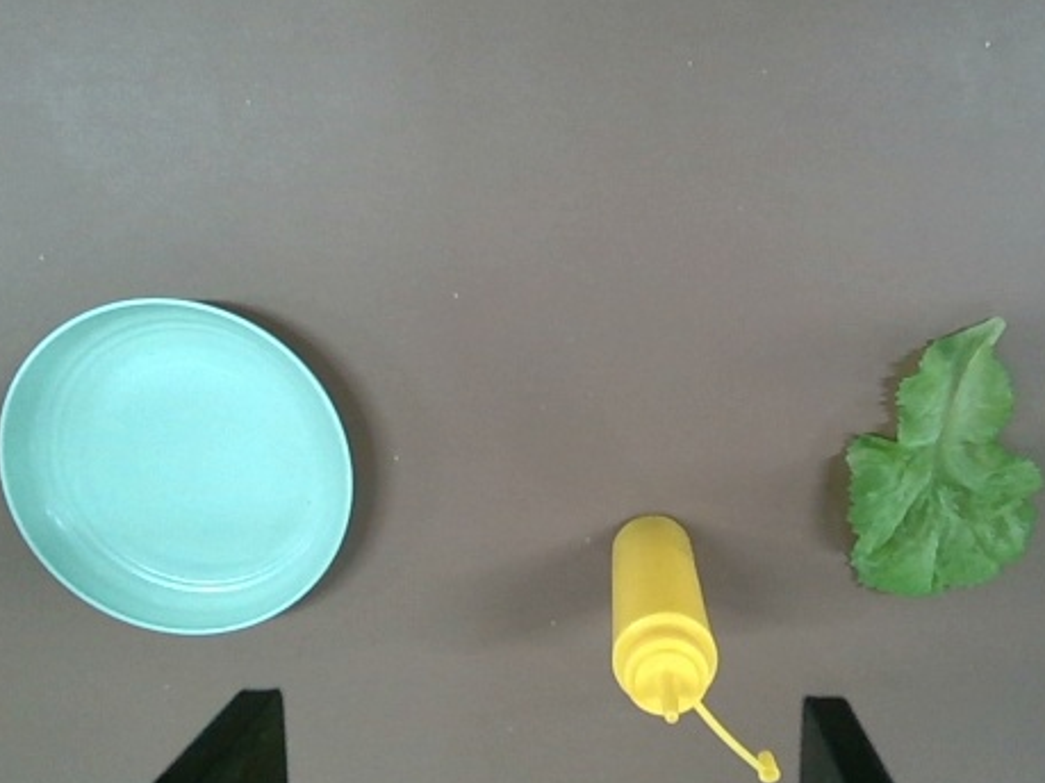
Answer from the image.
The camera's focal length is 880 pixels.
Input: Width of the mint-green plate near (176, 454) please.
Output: I'd estimate 0.199m.
